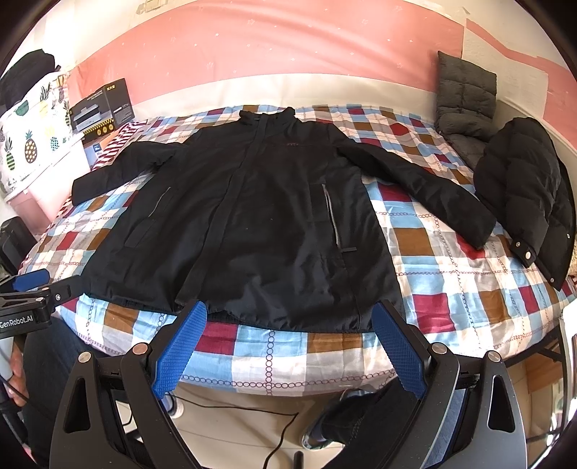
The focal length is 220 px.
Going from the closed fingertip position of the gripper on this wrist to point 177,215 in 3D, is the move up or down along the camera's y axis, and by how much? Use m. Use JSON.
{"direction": "up", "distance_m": 0.086}

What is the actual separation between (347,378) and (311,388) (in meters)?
0.045

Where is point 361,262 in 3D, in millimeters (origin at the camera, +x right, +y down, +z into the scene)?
(104, 28, 296)

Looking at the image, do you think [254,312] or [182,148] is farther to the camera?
[182,148]

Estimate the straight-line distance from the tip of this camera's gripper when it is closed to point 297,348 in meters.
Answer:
0.137

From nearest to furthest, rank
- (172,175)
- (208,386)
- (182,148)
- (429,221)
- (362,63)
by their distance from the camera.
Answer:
(208,386), (429,221), (172,175), (182,148), (362,63)

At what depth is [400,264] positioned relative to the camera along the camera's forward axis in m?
0.324

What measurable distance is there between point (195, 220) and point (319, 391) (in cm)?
30.8

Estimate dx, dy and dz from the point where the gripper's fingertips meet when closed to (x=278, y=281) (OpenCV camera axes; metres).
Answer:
(-0.011, 0.010, 0.136)

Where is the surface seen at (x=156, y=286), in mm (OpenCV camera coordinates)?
(-173, 58, 254)

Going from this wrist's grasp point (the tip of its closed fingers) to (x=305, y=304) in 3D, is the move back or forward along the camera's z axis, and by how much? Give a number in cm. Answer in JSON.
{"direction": "forward", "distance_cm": 12.4}

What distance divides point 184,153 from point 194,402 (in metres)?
0.708

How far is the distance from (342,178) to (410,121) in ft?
2.374

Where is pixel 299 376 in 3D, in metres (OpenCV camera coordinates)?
(0.015, 0.153, 0.220)

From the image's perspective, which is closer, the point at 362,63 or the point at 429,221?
the point at 429,221

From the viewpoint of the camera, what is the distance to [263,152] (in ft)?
1.703

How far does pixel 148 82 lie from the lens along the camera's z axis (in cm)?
71.8

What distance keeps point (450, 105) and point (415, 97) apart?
17.8cm

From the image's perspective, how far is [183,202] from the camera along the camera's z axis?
0.386 m

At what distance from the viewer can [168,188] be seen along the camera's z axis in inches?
17.12

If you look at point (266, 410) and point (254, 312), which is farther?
point (266, 410)

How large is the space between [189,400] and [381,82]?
1388mm

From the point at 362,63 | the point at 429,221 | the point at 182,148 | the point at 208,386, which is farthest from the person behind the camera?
the point at 362,63

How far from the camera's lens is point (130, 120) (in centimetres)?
82.2

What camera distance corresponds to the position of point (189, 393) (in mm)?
499

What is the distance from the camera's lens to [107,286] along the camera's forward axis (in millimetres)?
257

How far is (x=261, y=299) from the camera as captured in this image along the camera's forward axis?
9.75 inches
